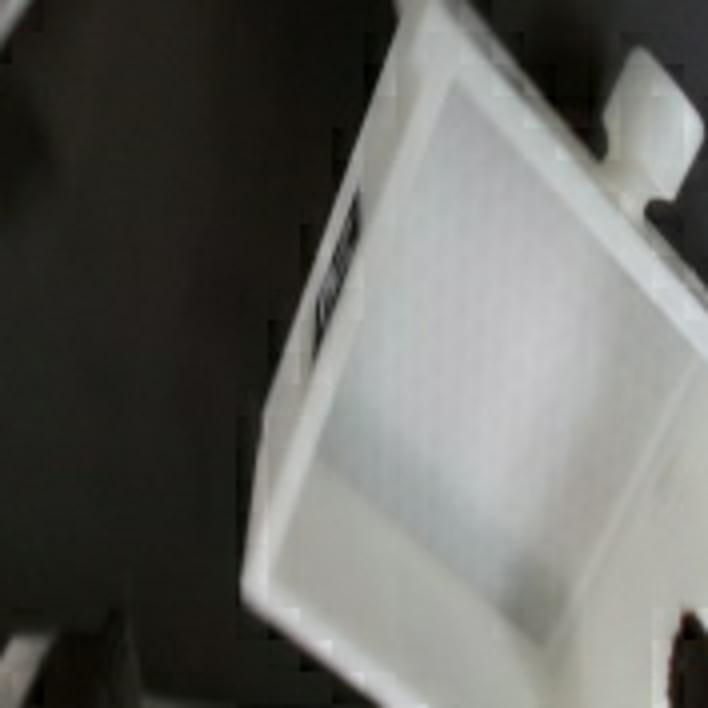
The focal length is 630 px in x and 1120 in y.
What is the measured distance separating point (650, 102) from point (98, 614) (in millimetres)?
173

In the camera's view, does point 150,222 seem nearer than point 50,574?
Yes

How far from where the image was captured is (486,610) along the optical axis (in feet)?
0.651

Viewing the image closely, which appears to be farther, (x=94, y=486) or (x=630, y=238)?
(x=94, y=486)

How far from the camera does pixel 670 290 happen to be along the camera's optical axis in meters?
0.132

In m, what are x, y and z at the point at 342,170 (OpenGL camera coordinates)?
(-0.003, 0.027, -0.165)

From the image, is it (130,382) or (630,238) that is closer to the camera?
(630,238)

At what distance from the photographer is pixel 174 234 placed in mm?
169

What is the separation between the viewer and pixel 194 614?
19.8 cm

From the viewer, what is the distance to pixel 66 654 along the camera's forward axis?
8.1cm

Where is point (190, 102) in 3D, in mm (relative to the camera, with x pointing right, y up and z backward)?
(-41, 36, -160)

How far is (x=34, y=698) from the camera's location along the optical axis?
3.00 inches

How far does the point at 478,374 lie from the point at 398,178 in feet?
0.221

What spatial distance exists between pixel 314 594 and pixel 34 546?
9.4cm

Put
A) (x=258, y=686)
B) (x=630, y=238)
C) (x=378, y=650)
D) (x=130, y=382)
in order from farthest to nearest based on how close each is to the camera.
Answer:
(x=258, y=686) > (x=130, y=382) > (x=378, y=650) > (x=630, y=238)

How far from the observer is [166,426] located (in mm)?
183

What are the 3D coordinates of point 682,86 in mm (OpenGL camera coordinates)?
(84, 39, -161)

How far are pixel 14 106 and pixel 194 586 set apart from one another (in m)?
0.090

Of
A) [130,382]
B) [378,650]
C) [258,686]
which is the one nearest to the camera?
[378,650]

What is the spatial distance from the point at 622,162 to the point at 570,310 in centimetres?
3.8

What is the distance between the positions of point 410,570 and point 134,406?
8.3 centimetres

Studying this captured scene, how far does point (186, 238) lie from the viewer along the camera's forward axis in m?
0.169

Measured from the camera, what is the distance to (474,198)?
0.167m
